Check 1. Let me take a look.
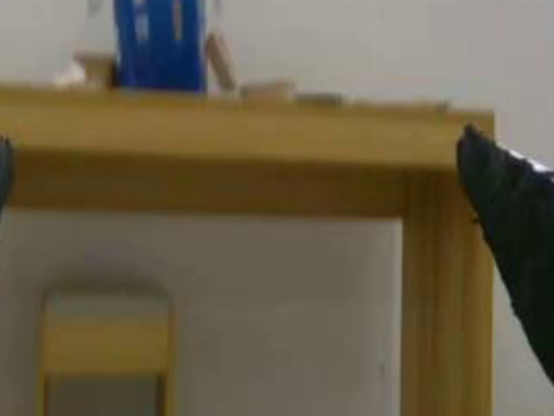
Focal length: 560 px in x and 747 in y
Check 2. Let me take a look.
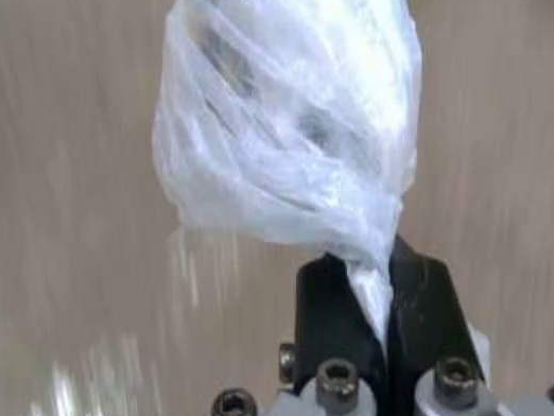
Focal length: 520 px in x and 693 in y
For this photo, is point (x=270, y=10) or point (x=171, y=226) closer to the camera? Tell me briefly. It looks like point (x=270, y=10) is nearer.
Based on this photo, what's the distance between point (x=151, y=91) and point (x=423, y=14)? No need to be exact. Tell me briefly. Best guess: 0.3 m.
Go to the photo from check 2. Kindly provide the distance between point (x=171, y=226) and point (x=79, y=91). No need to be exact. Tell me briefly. I get 0.1 m.
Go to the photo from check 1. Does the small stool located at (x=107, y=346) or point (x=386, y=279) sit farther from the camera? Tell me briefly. Farther: point (x=386, y=279)
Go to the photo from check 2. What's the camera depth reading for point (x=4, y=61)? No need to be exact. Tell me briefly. It's roughly 0.4 m from the lens.
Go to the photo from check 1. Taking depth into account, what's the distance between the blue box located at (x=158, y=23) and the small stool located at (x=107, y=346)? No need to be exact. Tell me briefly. Just about 0.6 m.
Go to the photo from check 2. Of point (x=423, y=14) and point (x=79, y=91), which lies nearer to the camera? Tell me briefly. Point (x=79, y=91) is in front.
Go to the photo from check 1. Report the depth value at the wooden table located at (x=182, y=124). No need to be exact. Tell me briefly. That's 1.2 m.
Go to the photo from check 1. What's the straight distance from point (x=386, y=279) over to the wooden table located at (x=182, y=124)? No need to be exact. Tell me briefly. That's roughly 0.9 m.
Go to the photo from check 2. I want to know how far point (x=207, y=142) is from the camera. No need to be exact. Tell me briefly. 0.1 m, roughly.
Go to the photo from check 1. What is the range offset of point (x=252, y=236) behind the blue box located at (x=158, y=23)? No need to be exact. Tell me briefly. Roughly 0.4 m.
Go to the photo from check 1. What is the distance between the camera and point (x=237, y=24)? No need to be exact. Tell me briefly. Its depth is about 1.7 m.
